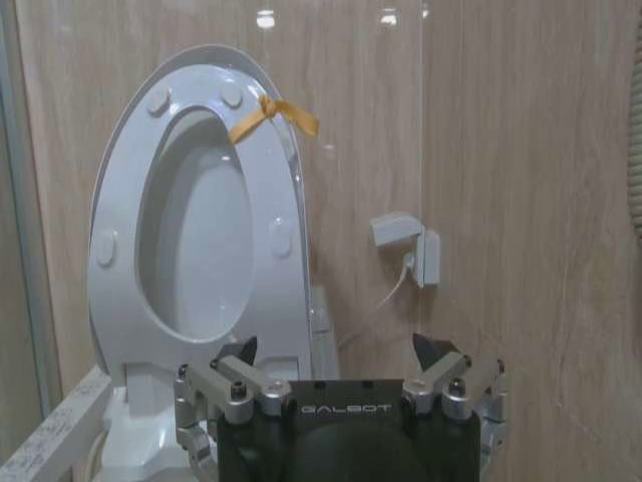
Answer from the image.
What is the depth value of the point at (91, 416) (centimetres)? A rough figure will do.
The point at (91, 416) has a depth from the camera of 58 cm.
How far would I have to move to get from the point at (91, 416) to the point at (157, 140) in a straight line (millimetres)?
From the point at (91, 416) to the point at (157, 140) it is 393 mm.
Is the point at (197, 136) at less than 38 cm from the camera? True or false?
false
